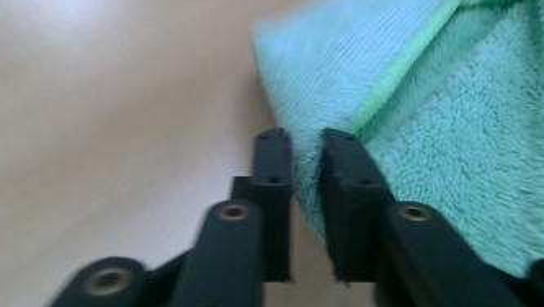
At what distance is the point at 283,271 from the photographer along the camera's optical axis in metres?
0.084

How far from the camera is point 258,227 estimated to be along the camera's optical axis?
0.073 m

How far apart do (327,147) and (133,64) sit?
0.421 feet

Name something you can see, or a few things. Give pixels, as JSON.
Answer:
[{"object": "cloth", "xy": [458, 133]}]

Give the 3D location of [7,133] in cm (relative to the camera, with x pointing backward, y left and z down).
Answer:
(-15.8, 11.7, -0.9)

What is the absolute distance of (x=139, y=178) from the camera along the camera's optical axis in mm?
155

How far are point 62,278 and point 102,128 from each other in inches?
2.63

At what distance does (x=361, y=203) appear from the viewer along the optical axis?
0.080 m

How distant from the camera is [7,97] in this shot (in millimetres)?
166

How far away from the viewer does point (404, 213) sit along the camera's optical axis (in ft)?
0.247

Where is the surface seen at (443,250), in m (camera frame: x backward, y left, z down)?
(-0.063, -0.031, 0.018)

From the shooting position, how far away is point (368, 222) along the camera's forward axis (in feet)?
0.265

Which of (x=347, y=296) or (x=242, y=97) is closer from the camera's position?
(x=347, y=296)

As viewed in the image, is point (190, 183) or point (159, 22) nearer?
point (190, 183)

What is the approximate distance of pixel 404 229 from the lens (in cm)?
7.0

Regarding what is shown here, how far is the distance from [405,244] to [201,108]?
0.132 metres

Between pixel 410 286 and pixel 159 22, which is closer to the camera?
pixel 410 286

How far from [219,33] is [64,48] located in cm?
8.0
